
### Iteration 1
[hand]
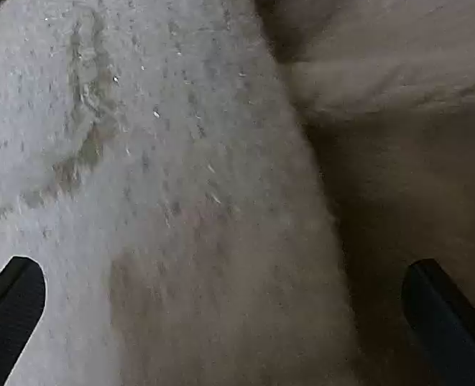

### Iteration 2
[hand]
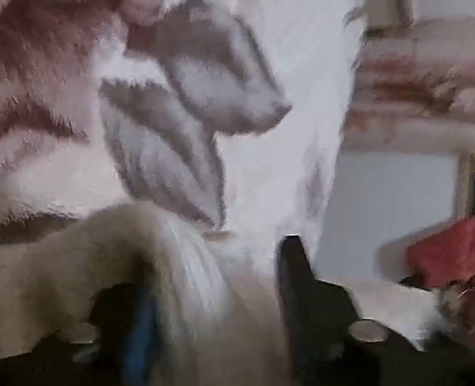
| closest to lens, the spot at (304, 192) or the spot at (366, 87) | the spot at (304, 192) |
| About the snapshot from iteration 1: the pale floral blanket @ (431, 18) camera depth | 11.5 centimetres |
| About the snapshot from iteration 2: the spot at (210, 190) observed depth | 39.6 centimetres |
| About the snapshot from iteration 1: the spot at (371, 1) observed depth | 12.3 centimetres |
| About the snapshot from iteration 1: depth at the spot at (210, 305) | 12.3 centimetres |
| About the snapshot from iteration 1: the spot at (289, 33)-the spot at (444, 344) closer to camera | the spot at (444, 344) |
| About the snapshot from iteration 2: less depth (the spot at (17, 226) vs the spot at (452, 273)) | the spot at (17, 226) |
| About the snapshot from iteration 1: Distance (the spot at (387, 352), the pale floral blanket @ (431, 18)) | 10.0 centimetres |
